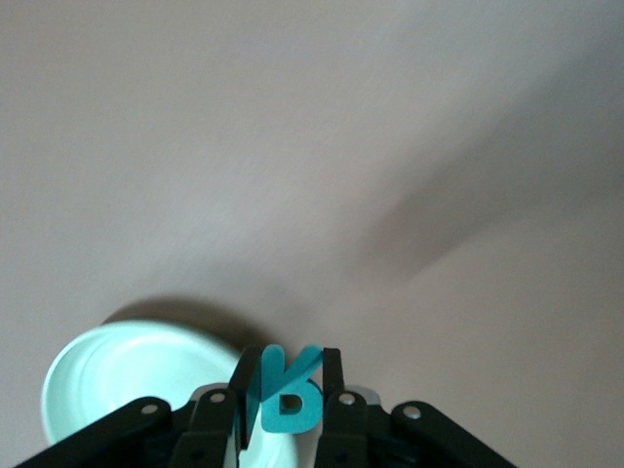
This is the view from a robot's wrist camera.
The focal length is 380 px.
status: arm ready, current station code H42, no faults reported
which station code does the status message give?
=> the station code is H42.
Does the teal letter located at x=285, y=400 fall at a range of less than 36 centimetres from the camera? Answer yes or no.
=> yes
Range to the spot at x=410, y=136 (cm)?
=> 21.6
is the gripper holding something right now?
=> yes, it has something pinched between its fingers.
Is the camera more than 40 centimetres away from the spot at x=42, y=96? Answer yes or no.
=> no
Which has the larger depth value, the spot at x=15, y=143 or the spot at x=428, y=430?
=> spot at x=15, y=143
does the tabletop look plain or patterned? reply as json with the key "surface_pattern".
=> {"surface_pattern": "plain"}
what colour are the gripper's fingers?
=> the gripper's fingers are black.
